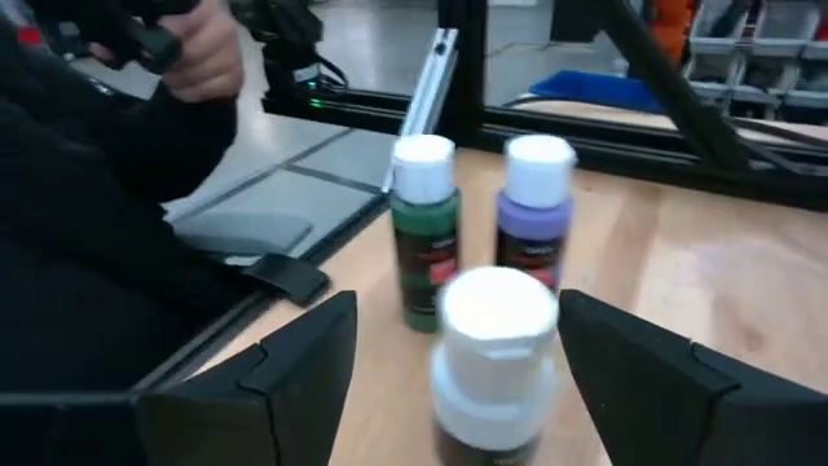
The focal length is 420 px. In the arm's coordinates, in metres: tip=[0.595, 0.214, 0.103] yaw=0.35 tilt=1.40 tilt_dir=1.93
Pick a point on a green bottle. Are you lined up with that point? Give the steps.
Green bottle: pixel (424, 236)
Going straight down, the gripper lands at: (456, 307)
Gap right in the picture ≈ -0.007 m
Gap up in the picture ≈ 0.077 m
Picture right, in the arm's axes = (cos(yaw), sin(yaw)) = (cos(0.35), sin(0.35)) = (0.939, 0.343)
Picture up, in the arm's axes = (-sin(yaw), cos(yaw)) = (-0.343, 0.939)
Move = gap right × picture right + gap up × picture up = -0.007 × (0.939, 0.343) + 0.077 × (-0.343, 0.939) = (-0.033, 0.070) m
New position = tip + move = (0.595, 0.214) + (-0.033, 0.070) = (0.562, 0.284) m
Distance to move = √((-0.033)² + 0.070²) = 0.077 m
Lined up (within 0.02 m)? 0.077 ≥ 0.02, so no
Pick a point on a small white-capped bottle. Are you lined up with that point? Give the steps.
Small white-capped bottle: pixel (496, 356)
Going straight down, the gripper lands at: (456, 307)
Gap right in the picture ≈ 0.007 m
Gap up in the picture ≈ -0.019 m
Picture right, in the arm's axes = (cos(yaw), sin(yaw)) = (cos(0.35), sin(0.35)) = (0.939, 0.343)
Picture up, in the arm's axes = (-sin(yaw), cos(yaw)) = (-0.343, 0.939)
Move = gap right × picture right + gap up × picture up = 0.007 × (0.939, 0.343) + (-0.019) × (-0.343, 0.939) = (0.013, -0.015) m
New position = tip + move = (0.595, 0.214) + (0.013, -0.015) = (0.608, 0.199) m
Distance to move = √(0.013² + (-0.015)²) = 0.01985 m
Lined up (within 0.02 m)? 0.01985 < 0.02, so yes
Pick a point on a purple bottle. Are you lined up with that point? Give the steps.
Purple bottle: pixel (533, 212)
Going straight down, the gripper lands at: (456, 307)
Gap right in the picture ≈ 0.039 m
Gap up in the picture ≈ 0.071 m
Picture right, in the arm's axes = (cos(yaw), sin(yaw)) = (cos(0.35), sin(0.35)) = (0.939, 0.343)
Picture up, in the arm's axes = (-sin(yaw), cos(yaw)) = (-0.343, 0.939)
Move = gap right × picture right + gap up × picture up = 0.039 × (0.939, 0.343) + 0.071 × (-0.343, 0.939) = (0.012, 0.080) m
New position = tip + move = (0.595, 0.214) + (0.012, 0.080) = (0.607, 0.294) m
Distance to move = √(0.012² + 0.080²) = 0.081 m
Lined up (within 0.02 m)? 0.081 ≥ 0.02, so no
